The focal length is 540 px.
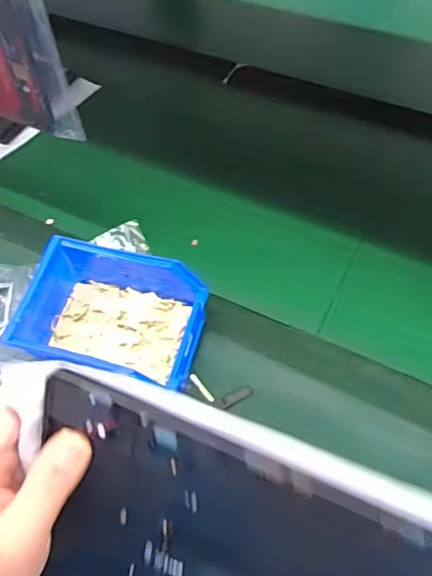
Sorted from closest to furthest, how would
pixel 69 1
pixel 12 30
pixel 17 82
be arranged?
1. pixel 12 30
2. pixel 17 82
3. pixel 69 1

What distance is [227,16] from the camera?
47.02 inches

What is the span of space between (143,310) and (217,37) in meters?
0.93

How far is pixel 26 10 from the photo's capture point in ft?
1.17

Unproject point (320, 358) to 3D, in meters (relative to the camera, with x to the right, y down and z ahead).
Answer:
(0.091, 0.062, 0.478)

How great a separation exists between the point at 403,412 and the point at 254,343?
0.14m

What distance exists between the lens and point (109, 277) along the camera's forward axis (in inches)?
20.91

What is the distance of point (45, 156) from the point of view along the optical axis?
27.14 inches

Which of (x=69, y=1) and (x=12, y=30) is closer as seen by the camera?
(x=12, y=30)

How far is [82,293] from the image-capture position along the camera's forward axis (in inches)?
20.67

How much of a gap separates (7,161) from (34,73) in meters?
0.32

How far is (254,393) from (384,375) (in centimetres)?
11.2

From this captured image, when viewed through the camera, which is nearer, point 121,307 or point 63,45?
point 121,307

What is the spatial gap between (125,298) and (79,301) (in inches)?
1.77

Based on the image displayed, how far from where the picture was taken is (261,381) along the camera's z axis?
1.564ft

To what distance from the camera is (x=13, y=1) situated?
0.35 metres

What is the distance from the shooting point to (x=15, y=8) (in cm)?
35.7

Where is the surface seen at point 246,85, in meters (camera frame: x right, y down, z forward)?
(0.067, -0.444, 1.181)

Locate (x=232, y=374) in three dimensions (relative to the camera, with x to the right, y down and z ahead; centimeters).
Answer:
(1.4, 7.6, 48.0)

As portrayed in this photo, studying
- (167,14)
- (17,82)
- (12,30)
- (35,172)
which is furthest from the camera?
(167,14)

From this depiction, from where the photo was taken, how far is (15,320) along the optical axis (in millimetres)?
458

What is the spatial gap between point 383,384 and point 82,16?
0.95m

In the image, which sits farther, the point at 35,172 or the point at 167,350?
the point at 35,172
